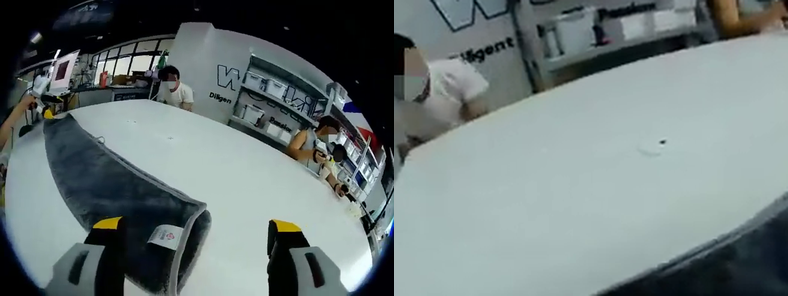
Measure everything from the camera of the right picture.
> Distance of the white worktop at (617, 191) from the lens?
35.0 cm
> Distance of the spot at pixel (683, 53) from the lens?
98.1 cm
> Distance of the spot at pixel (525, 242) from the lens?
31.1 cm
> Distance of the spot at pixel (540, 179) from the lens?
42.8 cm
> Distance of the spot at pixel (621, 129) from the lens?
50.6 cm
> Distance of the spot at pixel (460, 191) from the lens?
47.4 cm
